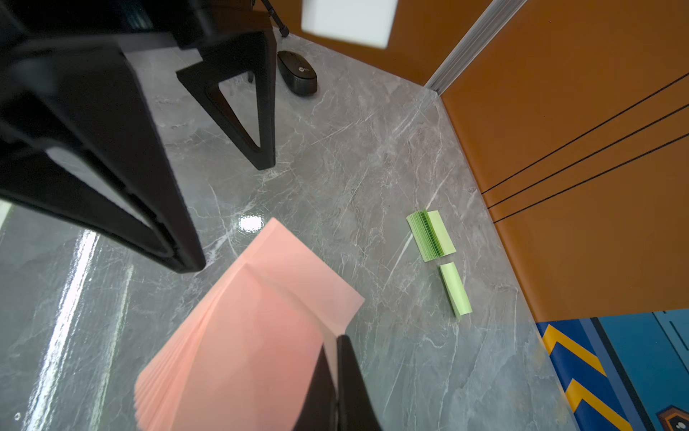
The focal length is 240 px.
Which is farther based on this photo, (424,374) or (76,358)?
(424,374)

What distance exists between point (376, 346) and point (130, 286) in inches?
10.67

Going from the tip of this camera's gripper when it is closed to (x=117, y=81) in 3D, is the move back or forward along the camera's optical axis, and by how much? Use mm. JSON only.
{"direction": "back", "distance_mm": 33}

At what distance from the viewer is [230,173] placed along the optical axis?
1.031ft

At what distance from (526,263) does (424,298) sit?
299mm

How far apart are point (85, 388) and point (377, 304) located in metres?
0.286

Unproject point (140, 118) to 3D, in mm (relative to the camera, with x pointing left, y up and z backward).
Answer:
(57, 25, -69)

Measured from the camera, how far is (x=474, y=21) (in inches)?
23.44

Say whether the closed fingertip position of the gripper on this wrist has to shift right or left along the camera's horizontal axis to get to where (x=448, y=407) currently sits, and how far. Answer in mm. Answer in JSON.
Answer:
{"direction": "right", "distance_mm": 142}

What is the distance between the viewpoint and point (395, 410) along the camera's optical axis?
280 mm

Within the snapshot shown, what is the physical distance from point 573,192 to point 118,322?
67.9cm

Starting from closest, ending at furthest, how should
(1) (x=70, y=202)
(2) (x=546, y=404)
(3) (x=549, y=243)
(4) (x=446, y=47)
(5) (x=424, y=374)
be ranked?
(1) (x=70, y=202)
(5) (x=424, y=374)
(2) (x=546, y=404)
(3) (x=549, y=243)
(4) (x=446, y=47)

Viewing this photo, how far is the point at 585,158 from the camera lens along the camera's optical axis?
0.430m

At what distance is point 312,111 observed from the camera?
43.0 centimetres

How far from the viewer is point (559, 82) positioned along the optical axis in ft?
1.540

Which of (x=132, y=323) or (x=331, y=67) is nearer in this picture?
(x=132, y=323)

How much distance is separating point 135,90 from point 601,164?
0.617m

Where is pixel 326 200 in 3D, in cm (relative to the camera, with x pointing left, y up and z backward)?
(1.6, 1.3, -36.1)

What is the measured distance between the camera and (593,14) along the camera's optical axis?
16.95 inches

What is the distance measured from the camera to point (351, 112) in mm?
478

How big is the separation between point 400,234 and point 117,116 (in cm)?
37.6

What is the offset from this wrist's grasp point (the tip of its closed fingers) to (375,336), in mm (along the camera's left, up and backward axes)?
(-48, -98, -211)

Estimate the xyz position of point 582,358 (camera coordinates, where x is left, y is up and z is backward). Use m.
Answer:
(-0.427, -0.240, -0.420)

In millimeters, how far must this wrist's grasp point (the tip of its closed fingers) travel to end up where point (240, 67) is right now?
152

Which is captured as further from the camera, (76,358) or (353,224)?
(353,224)

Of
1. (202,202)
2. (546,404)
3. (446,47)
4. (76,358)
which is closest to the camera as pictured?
(76,358)

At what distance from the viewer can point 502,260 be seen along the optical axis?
0.490 m
